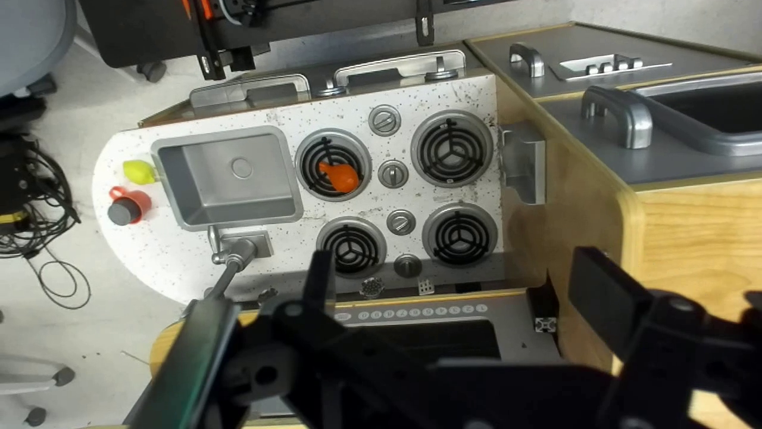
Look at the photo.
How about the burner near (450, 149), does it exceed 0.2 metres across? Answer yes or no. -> no
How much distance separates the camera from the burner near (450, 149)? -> 70.8 centimetres
